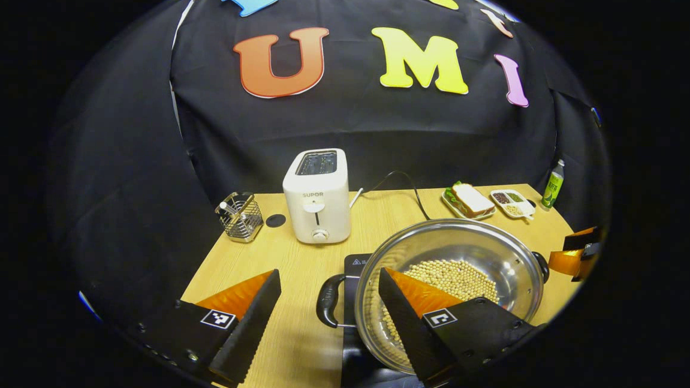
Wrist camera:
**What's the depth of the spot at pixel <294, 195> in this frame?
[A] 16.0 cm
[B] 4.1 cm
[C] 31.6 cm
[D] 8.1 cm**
C

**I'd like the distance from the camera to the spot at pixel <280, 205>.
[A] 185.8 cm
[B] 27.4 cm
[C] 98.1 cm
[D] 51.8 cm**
D

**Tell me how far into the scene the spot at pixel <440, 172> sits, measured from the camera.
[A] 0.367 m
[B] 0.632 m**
B

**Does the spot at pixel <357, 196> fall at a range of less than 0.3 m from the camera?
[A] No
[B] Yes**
A

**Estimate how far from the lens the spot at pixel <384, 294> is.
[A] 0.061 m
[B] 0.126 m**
B

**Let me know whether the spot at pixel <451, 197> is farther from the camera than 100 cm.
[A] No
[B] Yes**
A

